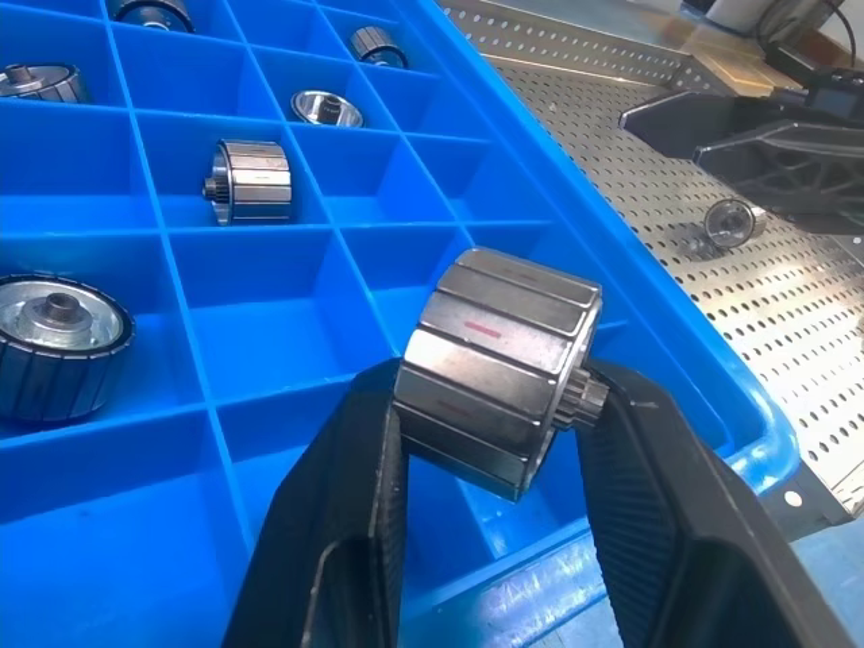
Width-wise, the faceted silver roller at (493, 378) comes in at 3.0cm.
Measured from the camera, the metal roller at (68, 336) is 12.6cm away.
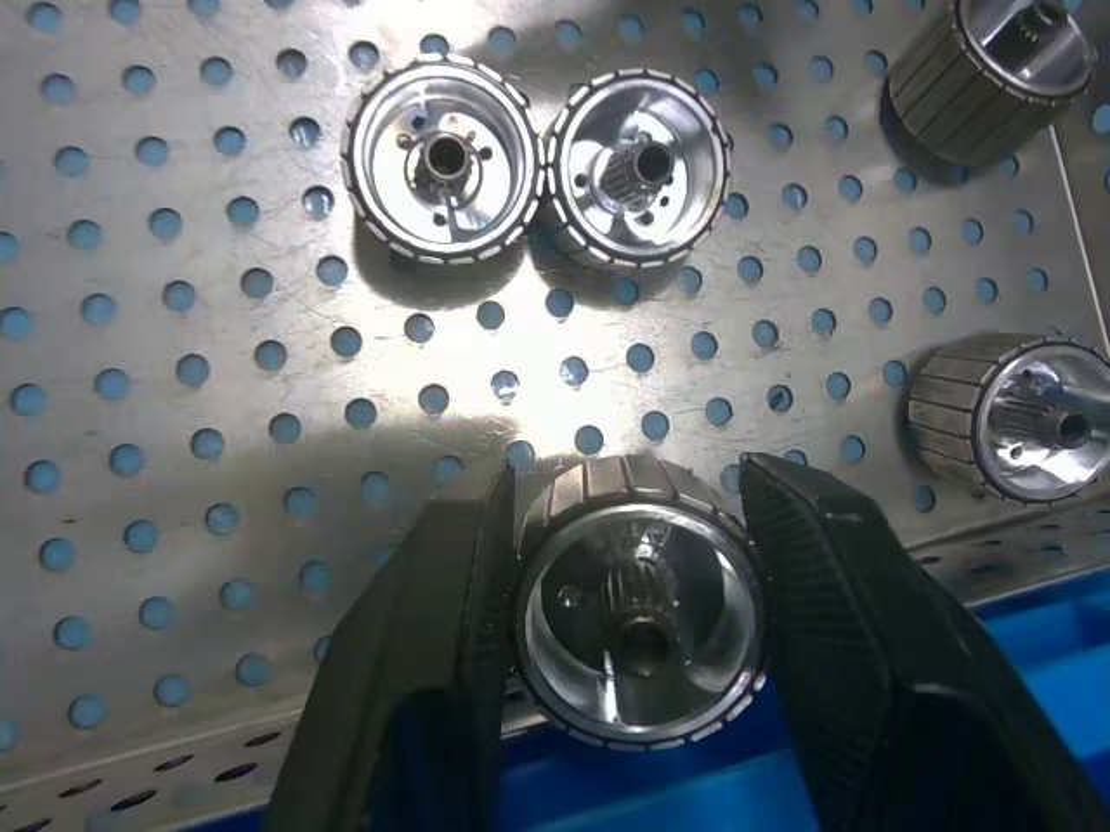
Measured from the camera, the metal roller at (1008, 408) is 13.5cm away.
